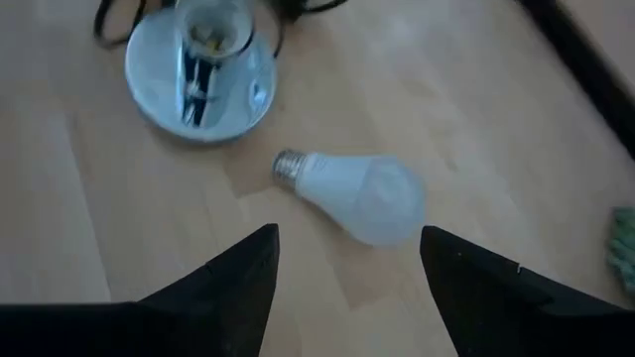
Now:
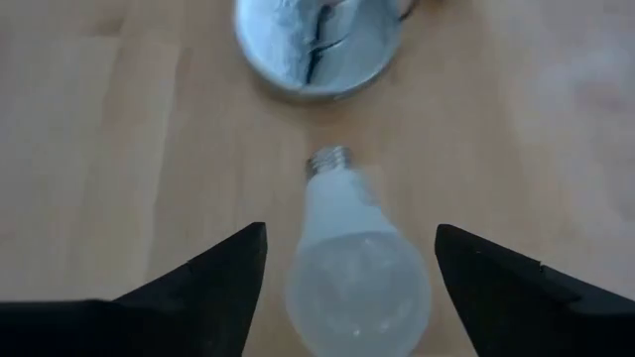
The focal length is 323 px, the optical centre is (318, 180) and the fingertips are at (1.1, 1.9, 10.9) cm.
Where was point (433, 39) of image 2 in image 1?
[302, 65]
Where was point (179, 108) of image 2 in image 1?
[89, 172]
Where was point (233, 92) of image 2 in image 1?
[141, 150]
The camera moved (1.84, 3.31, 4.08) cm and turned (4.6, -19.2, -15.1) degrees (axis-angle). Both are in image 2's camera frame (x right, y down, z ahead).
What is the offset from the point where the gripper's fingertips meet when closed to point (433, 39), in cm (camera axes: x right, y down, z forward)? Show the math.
Match in image 1: (302, 65)
Lens distortion: small
With the camera's turn undone = (302, 65) rotated by (-4.6, 19.2, 15.1) degrees = (439, 102)
Parallax in y = 102 - 39 = 63 px
Pixels from centre = 102 - 180 = -78 px
Depth = (focal length * move down - pixels from centre * move ahead) / parallax = (323 * 3.31 - (-78) * 4.08) / 63 = (1069.13 - (-318.24)) / 63 = 1387.37 / 63 = 22.0 cm
Right of the camera: about 7.9 cm
Down from the camera: about -9.8 cm
Offset = (right, down, depth) - fingertips = (7.9, -9.8, 22.0) - (1.1, 1.9, 10.9) = (6.8, -11.7, 11.1) cm
Between the fingers? no
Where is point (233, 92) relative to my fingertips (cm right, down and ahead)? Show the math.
Match in image 1: (141, 150)
Lens distortion: small
With the camera's turn undone = (141, 150) rotated by (-4.6, 19.2, 15.1) degrees = (272, 151)
Parallax in y = 151 - 92 = 59 px
Pixels from centre = 151 - 180 = -29 px
Depth = (focal length * move down - pixels from centre * move ahead) / parallax = (323 * 3.31 - (-29) * 4.08) / 59 = (1069.13 - (-118.32)) / 59 = 1187.45 / 59 = 20.1 cm
Right of the camera = (x - centre x) * depth / focal length = (233 - 318) * 20.1 / 323 = -5.3 cm
Down from the camera = (y - centre y) * depth / focal length = (92 - 180) * 20.1 / 323 = -5.5 cm
Offset = (right, down, depth) - fingertips = (-5.3, -5.5, 20.1) - (1.1, 1.9, 10.9) = (-6.4, -7.4, 9.2) cm
Between the fingers? no
